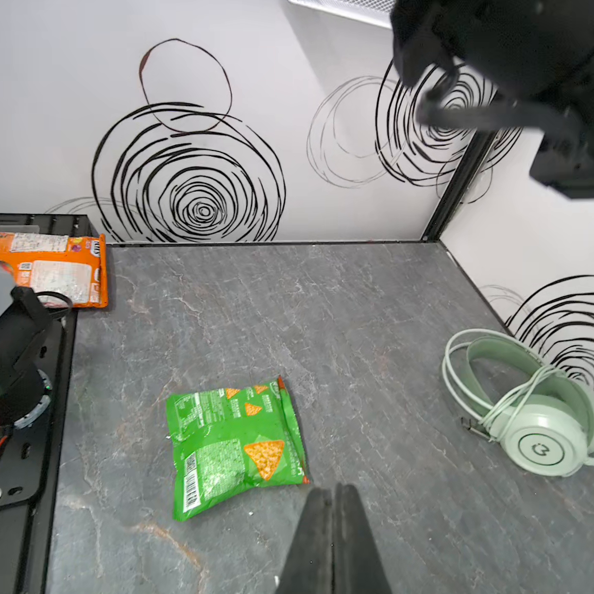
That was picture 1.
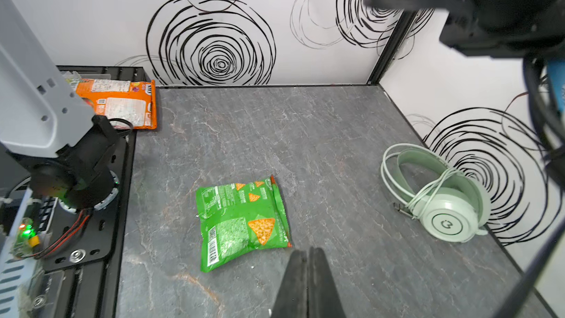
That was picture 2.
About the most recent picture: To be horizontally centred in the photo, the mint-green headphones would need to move left.
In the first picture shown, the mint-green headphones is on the right.
